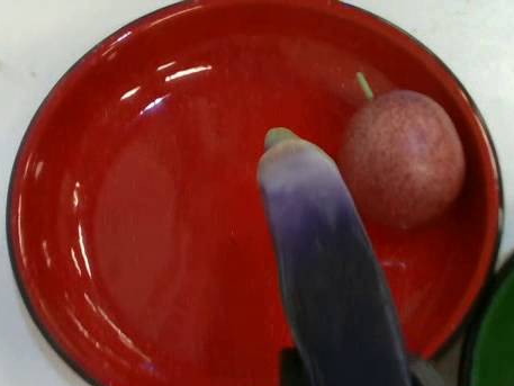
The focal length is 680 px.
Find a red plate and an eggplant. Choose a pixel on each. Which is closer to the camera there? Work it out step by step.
Red plate: pixel (115, 224), depth ≈ 36.7 cm
Eggplant: pixel (341, 328), depth ≈ 17.0 cm
Depths: 17.0 < 36.7
Answer: eggplant
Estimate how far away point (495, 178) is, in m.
0.328
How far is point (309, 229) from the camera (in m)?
0.186
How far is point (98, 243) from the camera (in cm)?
36.2
